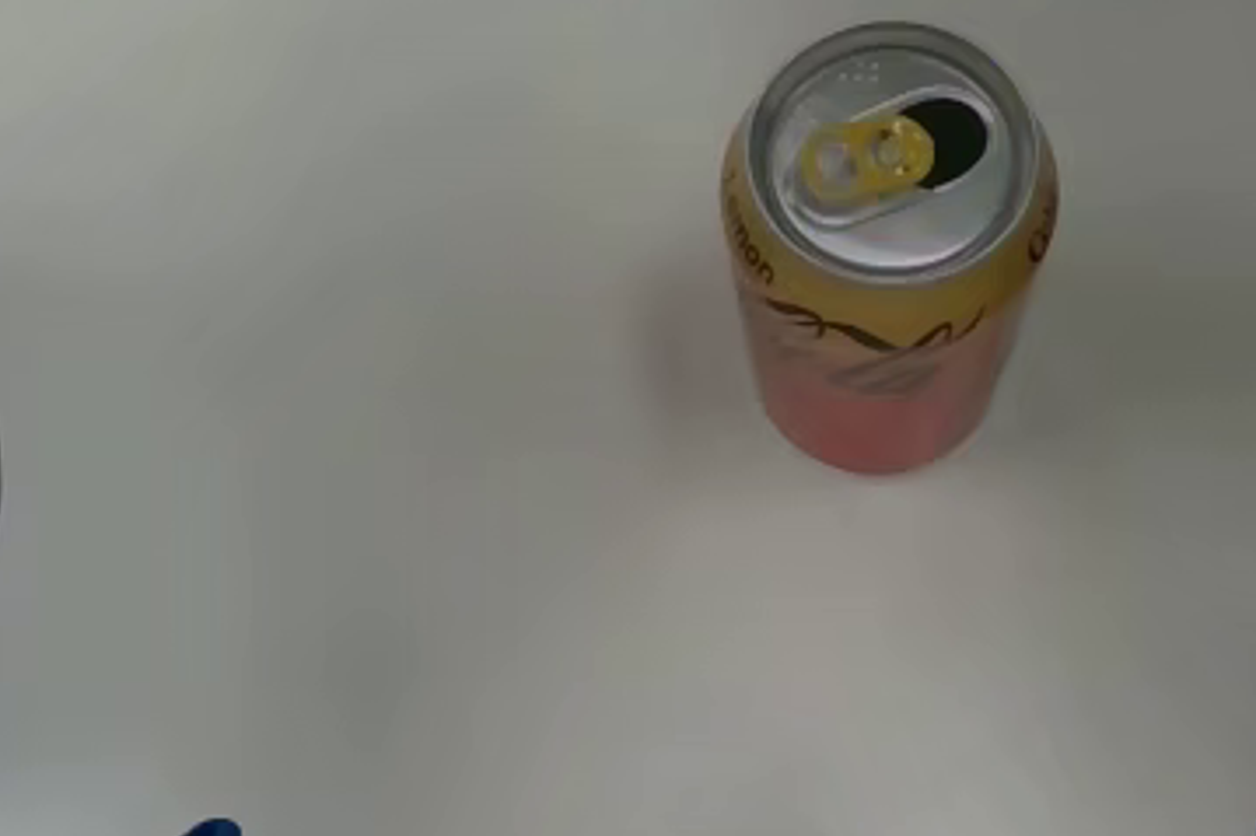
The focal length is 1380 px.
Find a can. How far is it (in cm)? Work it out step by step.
Location: (886, 236)
Endpoints: (721, 185), (1023, 298)
Apparent span = √((1023 - 721)² + (298 - 185)²) = 322 px
Actual span ≈ 6.3 cm
Depth = focal length × actual span / apparent span = 1380 × 6.3 / 322 = 27.0 cm
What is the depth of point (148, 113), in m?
0.407
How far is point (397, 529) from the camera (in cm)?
37.0
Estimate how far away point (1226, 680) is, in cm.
34.8
